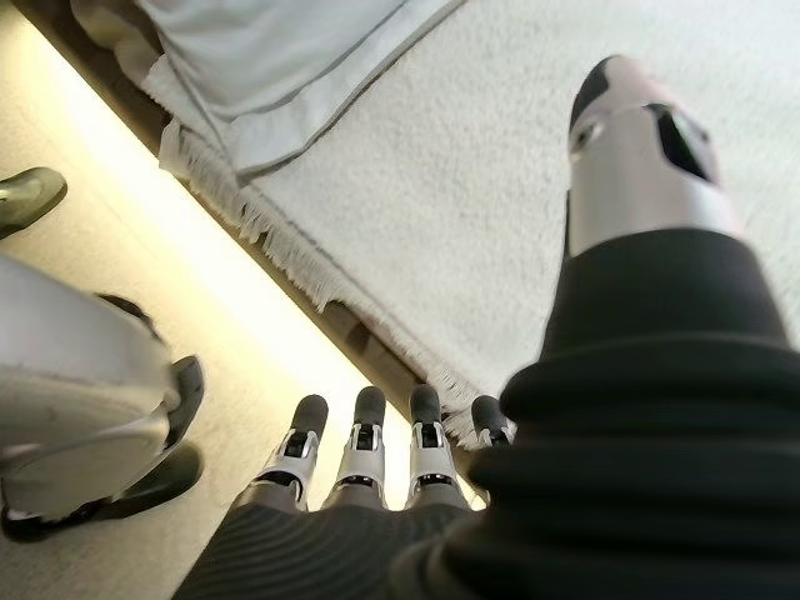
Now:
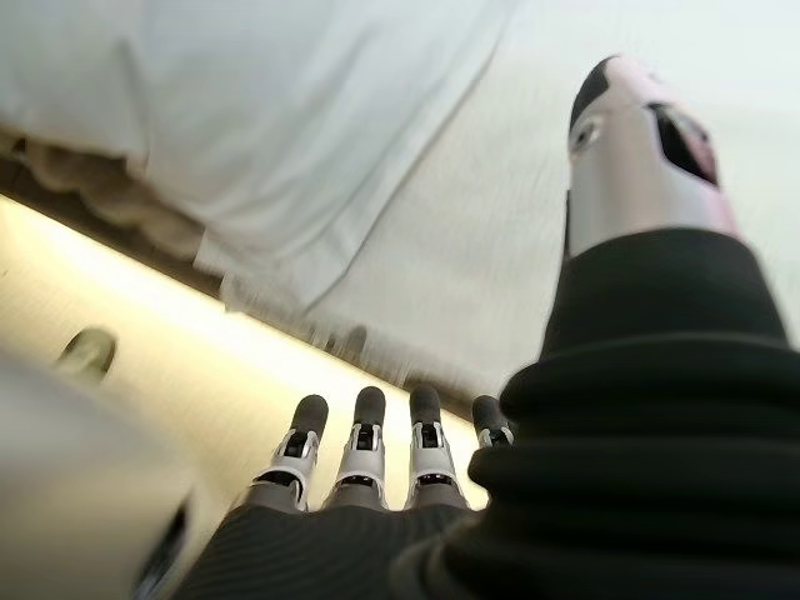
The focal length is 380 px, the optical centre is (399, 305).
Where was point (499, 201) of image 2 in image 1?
[502, 108]
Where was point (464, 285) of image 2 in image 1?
[431, 201]
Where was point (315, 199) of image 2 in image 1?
[290, 44]
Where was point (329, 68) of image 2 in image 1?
out of view
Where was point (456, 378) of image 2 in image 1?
[389, 311]
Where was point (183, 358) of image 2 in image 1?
[126, 228]
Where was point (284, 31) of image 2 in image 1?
out of view
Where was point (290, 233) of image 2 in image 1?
[252, 80]
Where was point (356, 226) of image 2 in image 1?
[330, 98]
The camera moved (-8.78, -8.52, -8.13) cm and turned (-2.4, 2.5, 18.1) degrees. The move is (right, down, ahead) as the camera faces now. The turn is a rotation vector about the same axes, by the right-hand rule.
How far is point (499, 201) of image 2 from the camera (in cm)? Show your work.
In image 1: (502, 108)
Lens distortion: small
With the camera's turn undone = (502, 108) rotated by (2.4, -2.5, -18.1) degrees = (417, 69)
Shift in y = 69 - 201 = -132 px
Pixels from centre = 69 - 305 = -236 px
Depth = (focal length * move down - pixels from centre * move ahead) / shift = (380 * (-8.52) - (-236) * (-8.13)) / (-132) = (-3237.6 - 1918.68) / (-132) = -5156.28 / (-132) = 39.1 cm
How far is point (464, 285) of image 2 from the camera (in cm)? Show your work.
In image 1: (431, 201)
Lens distortion: small
With the camera's turn undone = (431, 201) rotated by (2.4, -2.5, -18.1) degrees = (378, 182)
Shift in y = 182 - 285 = -103 px
Pixels from centre = 182 - 305 = -123 px
Depth = (focal length * move down - pixels from centre * move ahead) / shift = (380 * (-8.52) - (-123) * (-8.13)) / (-103) = (-3237.6 - 999.99) / (-103) = -4237.59 / (-103) = 41.1 cm
